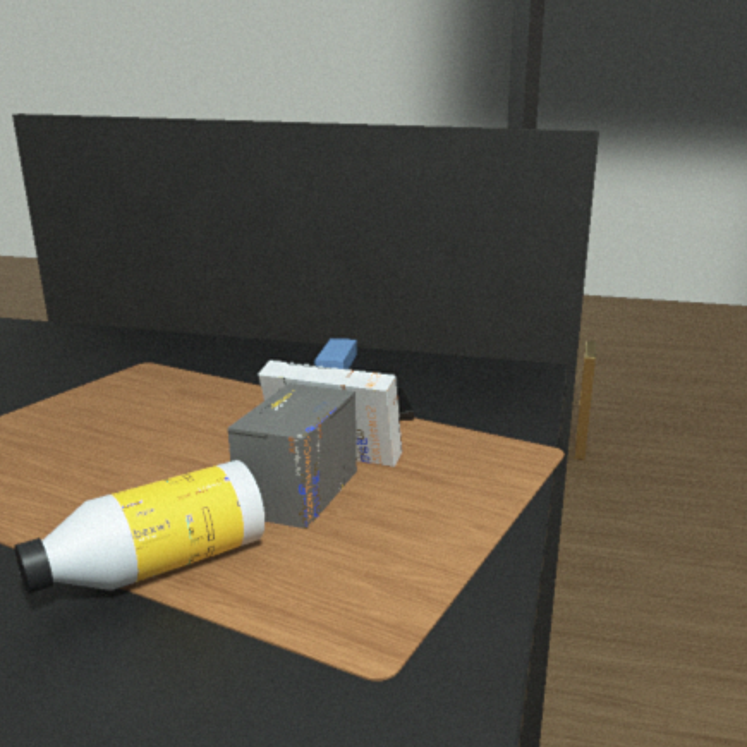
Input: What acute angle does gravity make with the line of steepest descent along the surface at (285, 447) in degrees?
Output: 0
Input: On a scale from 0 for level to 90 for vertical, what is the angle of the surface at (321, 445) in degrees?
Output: 90
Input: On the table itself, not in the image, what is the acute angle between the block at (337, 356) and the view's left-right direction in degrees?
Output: 81
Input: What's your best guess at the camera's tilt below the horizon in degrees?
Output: 20
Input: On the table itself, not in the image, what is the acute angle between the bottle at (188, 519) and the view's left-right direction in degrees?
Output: 34
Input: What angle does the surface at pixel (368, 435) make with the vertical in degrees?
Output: 14
